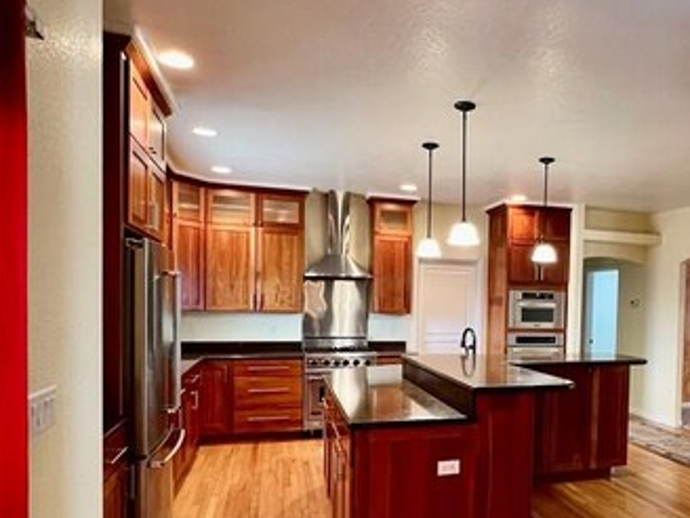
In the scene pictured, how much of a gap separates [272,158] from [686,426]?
5.65 m

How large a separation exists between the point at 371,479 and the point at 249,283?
12.5 feet

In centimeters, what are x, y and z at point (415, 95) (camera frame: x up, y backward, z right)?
(96, -335, 46)

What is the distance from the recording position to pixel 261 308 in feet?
20.1

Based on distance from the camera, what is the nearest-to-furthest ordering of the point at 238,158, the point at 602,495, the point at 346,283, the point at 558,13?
the point at 558,13
the point at 602,495
the point at 238,158
the point at 346,283

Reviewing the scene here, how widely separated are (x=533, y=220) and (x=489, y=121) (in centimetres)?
269

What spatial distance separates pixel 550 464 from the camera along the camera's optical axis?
4.02 meters

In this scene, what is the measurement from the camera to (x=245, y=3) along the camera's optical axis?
2.55m

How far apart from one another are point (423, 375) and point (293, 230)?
10.1ft

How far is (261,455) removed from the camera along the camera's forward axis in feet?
16.9

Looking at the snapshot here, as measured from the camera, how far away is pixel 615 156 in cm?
420

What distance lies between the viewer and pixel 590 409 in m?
4.07

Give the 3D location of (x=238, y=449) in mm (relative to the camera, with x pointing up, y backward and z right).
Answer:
(-1879, -5418, -979)

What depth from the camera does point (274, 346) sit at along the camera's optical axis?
6231 millimetres

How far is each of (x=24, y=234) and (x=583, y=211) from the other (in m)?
5.94

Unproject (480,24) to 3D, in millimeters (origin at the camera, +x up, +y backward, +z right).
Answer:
(1022, -2442, 621)

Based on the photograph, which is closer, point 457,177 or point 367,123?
point 367,123

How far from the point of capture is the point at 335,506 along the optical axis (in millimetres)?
3262

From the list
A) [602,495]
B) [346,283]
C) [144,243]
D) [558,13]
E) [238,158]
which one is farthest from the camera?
[346,283]

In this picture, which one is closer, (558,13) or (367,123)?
(558,13)

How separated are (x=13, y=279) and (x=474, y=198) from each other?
5492 mm

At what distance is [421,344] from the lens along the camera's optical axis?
651 centimetres

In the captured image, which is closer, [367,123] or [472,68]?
[472,68]
